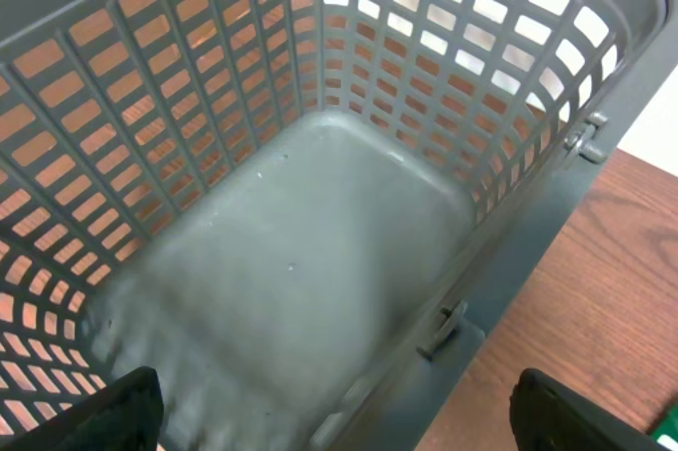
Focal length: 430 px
Gripper pointing at the grey basket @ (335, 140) with under 0.7 in of offset from its axis?
No
Give the along-axis distance from the fingertip plane to the grey basket. Round it.
17 in in the pointing direction.
